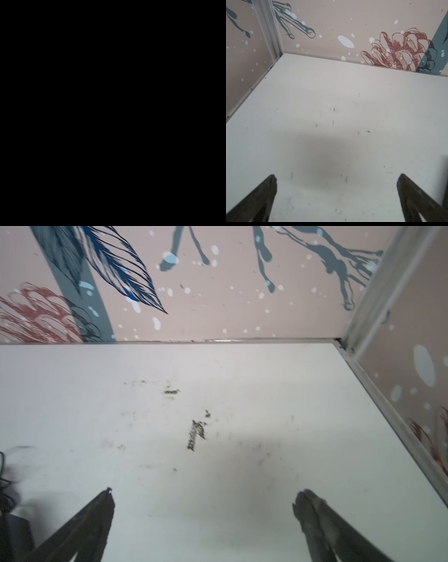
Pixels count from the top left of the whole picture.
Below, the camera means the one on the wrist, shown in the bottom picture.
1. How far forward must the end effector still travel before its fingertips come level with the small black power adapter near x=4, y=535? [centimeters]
4.6
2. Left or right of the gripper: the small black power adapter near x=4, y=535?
left
